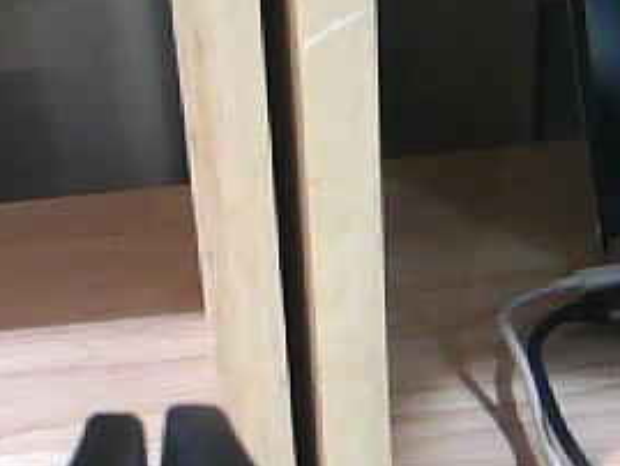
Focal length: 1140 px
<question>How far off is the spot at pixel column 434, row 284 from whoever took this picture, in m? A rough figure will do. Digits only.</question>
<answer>0.48</answer>
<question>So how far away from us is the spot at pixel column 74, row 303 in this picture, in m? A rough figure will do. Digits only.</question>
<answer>0.48</answer>
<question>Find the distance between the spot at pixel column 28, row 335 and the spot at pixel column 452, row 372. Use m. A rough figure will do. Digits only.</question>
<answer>0.17</answer>
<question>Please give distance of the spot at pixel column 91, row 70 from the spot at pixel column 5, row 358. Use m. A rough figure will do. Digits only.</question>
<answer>0.24</answer>
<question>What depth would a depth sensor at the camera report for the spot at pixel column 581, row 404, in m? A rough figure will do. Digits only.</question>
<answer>0.40</answer>
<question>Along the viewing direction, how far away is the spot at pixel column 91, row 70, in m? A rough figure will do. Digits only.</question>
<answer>0.63</answer>
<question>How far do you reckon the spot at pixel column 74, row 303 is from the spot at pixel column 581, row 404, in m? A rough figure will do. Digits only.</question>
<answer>0.21</answer>
